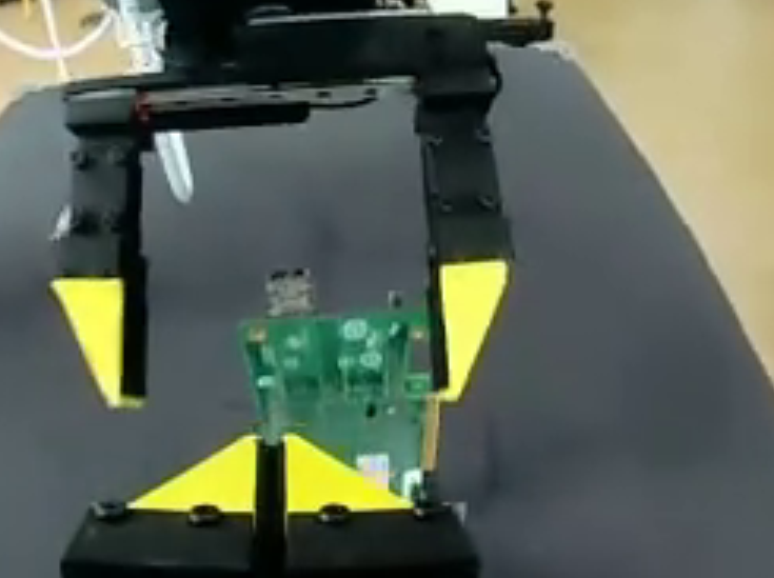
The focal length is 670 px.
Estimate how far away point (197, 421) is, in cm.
36.4
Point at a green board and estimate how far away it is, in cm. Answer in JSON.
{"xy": [342, 380], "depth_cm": 23.3}
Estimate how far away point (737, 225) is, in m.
1.521
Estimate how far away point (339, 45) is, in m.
0.192
